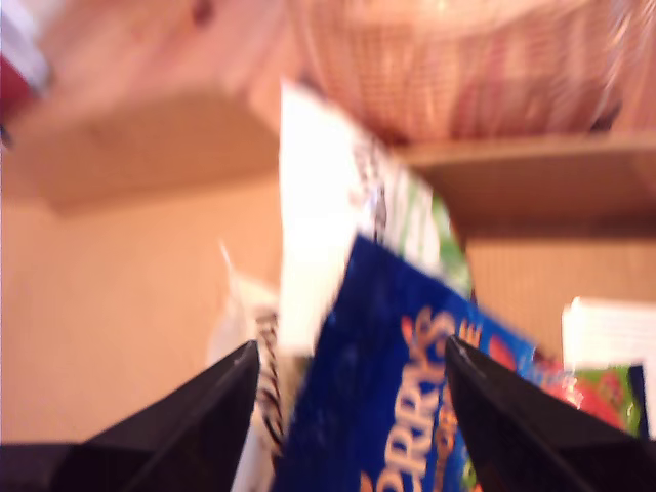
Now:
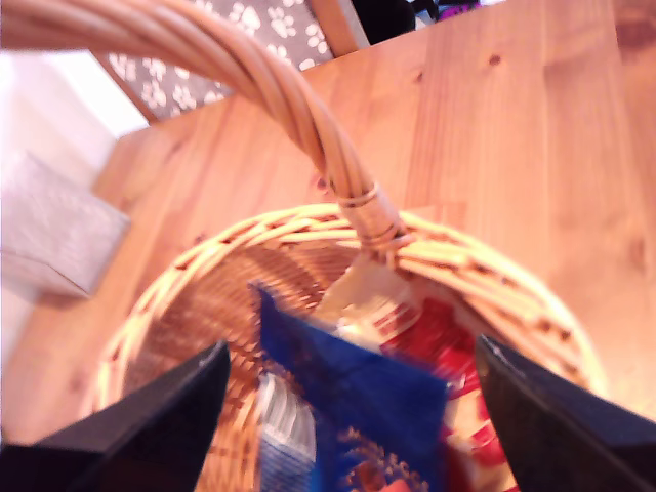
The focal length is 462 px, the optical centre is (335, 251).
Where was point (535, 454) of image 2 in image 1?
on the gripper
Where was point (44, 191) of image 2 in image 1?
out of view
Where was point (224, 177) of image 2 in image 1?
out of view
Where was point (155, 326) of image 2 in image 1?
out of view
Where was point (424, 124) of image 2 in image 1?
out of view
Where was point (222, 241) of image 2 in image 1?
out of view
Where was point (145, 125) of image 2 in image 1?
out of view
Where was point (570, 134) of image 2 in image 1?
out of view
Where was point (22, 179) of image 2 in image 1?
out of view
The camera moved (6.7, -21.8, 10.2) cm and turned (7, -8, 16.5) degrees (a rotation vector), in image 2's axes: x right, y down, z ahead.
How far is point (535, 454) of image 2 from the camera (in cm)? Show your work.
Match in image 1: it moves with the camera, so can't triangulate
Estimated depth: about 9.9 cm
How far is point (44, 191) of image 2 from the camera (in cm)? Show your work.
Match in image 1: out of view, so can't triangulate
Estimated depth: about 44.9 cm
